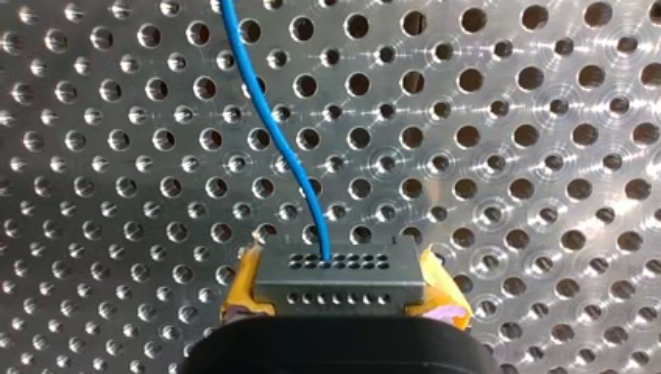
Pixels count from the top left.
What distance separates point (505, 223) from the camera? [cm] Leave out the unit.

18.1

closer one? point (317, 45) / point (84, 155)

point (317, 45)

Along the viewing direction, how far away is point (388, 59)? [cm] Leave out the unit.

17.2

I'd like to know the distance between point (501, 303) and point (388, 59). [cm] Leave out the unit.

10.6

Depth of point (501, 303) from the viewer? [cm] Leave out the unit.

19.1

Guess how far point (27, 45) is from the lens. [cm] Leave out the unit.

19.0

